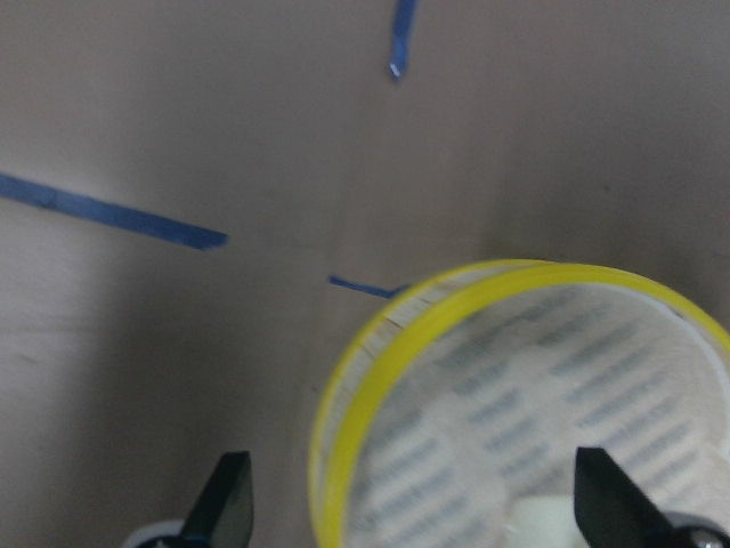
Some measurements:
<question>Would you say pixel [78, 246] sits under 7 inches away from the camera?</question>
<answer>no</answer>
<question>Say the depth of pixel [397, 284].</question>
<answer>10.8 inches</answer>
<question>Estimate depth: pixel [614, 396].</question>
<answer>9.4 inches</answer>
